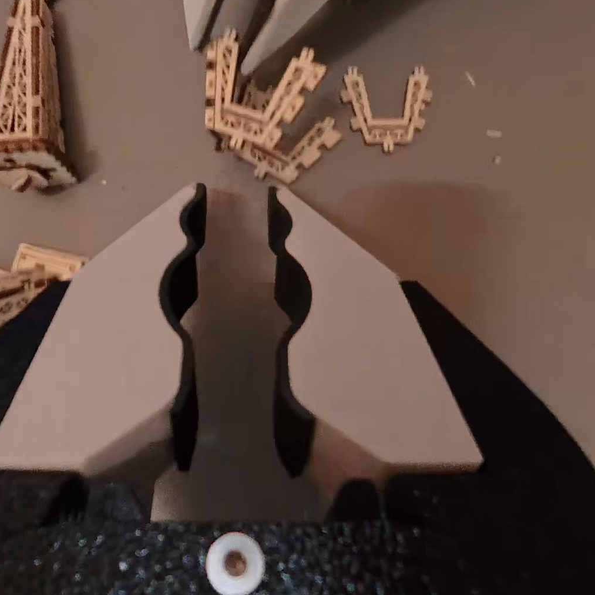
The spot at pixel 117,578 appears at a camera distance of 5.1cm.
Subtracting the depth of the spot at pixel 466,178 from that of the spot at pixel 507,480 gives -9.7cm.
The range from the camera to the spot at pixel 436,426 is 7.5cm.
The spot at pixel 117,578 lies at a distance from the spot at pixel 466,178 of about 15.6cm.
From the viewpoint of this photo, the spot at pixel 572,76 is 17.2cm away.
